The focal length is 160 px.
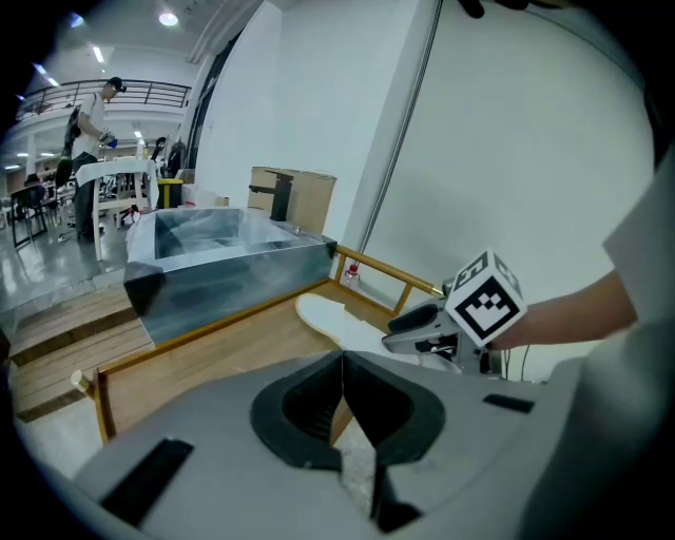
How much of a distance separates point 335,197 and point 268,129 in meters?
0.655

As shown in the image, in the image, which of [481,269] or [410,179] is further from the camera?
[410,179]

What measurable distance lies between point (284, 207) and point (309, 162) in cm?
21.1

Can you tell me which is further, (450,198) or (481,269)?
(450,198)

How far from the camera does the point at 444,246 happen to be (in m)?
0.535

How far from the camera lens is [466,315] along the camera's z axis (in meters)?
0.134

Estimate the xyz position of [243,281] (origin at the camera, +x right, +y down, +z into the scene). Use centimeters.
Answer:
(-19.6, 2.2, 29.5)

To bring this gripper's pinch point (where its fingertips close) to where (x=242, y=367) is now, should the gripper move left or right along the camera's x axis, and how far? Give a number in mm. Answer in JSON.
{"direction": "left", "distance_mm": 177}

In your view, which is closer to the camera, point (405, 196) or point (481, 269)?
point (481, 269)

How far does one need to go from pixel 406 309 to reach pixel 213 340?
69.3 cm

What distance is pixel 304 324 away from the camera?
367 mm

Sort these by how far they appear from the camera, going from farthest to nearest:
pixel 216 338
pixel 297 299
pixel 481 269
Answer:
1. pixel 297 299
2. pixel 216 338
3. pixel 481 269

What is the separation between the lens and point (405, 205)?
0.574 metres

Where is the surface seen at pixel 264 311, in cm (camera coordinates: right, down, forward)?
(-18.4, 10.2, 36.3)

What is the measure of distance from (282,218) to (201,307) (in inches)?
17.38

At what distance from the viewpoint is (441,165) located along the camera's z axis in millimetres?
466

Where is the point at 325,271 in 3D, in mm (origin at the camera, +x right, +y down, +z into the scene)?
(-48, 4, 555)

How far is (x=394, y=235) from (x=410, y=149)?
1.180 ft

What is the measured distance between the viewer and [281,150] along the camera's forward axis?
2.083 ft

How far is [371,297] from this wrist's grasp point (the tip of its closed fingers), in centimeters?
64.8

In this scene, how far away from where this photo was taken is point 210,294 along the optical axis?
0.242m

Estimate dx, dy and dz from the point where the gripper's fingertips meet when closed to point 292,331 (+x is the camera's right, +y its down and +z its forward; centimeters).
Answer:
(-11.3, 8.5, 22.7)

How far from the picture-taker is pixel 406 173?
1.769ft

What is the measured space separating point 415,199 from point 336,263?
0.390 m

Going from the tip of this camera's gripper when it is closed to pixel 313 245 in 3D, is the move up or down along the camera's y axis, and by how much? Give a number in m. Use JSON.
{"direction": "up", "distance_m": 0.124}

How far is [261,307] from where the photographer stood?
35.7cm

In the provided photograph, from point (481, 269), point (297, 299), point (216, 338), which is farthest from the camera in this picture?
point (297, 299)
